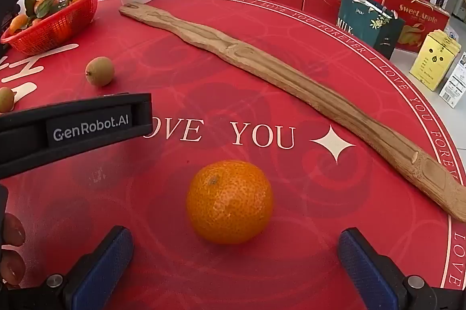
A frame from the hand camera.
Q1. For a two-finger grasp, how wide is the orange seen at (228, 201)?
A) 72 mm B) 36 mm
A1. B

